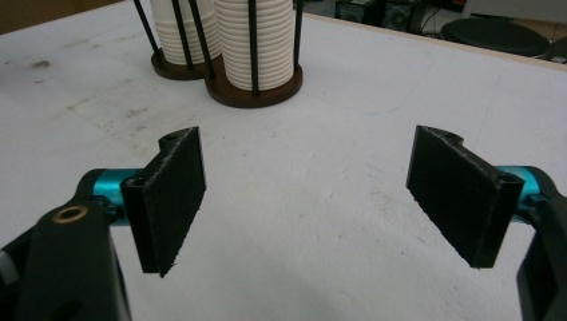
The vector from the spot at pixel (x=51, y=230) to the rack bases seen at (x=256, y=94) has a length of 9.2in.
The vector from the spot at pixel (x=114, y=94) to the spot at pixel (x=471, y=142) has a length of 14.0in.
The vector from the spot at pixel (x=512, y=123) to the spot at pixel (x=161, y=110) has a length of 12.9in.
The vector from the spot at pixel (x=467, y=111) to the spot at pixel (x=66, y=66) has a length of 18.7in.
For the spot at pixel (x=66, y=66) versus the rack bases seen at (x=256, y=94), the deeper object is the spot at pixel (x=66, y=66).
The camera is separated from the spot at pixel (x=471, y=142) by 9.3in.
